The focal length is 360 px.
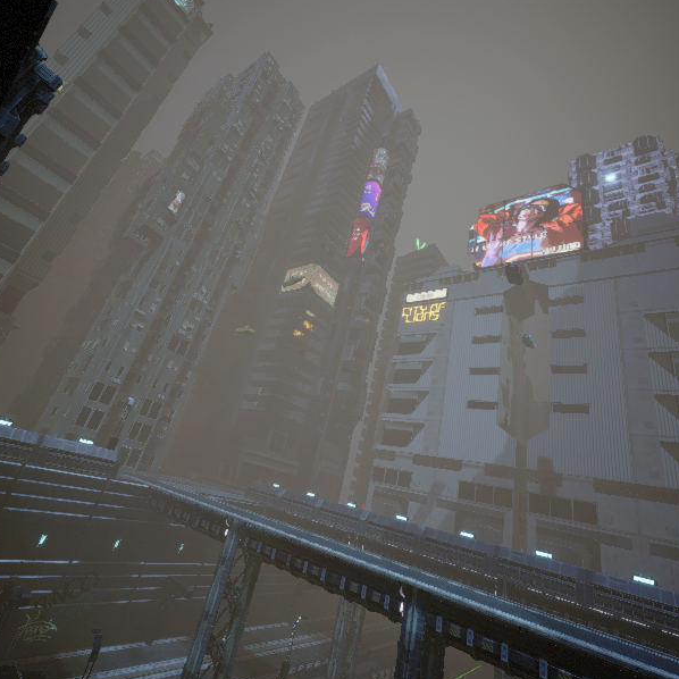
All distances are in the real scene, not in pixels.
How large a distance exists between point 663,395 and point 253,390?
62762 mm

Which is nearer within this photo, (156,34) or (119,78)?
(119,78)

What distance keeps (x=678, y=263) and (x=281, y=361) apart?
64.5m

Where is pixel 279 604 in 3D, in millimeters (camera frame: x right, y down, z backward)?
(-7068, 31606, -44375)

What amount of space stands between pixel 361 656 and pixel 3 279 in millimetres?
54718

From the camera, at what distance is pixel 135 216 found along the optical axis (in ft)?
186

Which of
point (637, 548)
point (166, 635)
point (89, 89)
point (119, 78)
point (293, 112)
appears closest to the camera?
point (166, 635)

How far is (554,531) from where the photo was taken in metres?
46.8

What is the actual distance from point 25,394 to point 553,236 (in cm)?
8780

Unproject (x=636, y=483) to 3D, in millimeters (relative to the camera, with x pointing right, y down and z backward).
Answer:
(36015, 17378, -43686)

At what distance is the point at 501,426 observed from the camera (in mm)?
58892

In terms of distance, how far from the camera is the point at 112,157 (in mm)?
51061

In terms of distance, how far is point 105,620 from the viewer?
100 ft

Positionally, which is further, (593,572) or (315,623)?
(315,623)

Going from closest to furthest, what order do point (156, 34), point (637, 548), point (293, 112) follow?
point (637, 548) → point (156, 34) → point (293, 112)

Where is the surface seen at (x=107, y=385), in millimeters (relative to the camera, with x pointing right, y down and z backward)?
(-27613, 5436, -44075)

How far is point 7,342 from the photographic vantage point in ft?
245

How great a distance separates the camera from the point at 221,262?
189ft

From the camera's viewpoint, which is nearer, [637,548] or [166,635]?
[166,635]

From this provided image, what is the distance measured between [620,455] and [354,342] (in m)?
46.5

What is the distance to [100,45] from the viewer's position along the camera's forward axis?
50637 millimetres

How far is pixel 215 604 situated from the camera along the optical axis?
77.1 ft

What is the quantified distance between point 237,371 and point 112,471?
3897 centimetres
